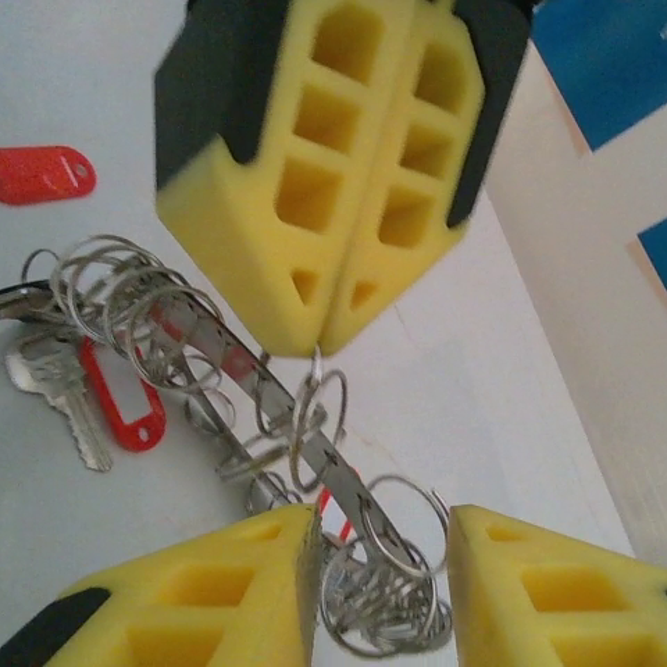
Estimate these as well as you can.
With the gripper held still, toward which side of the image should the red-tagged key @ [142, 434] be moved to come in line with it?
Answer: right
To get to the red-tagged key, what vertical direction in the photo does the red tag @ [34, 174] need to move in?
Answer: down
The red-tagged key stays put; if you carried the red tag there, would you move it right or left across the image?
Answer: right
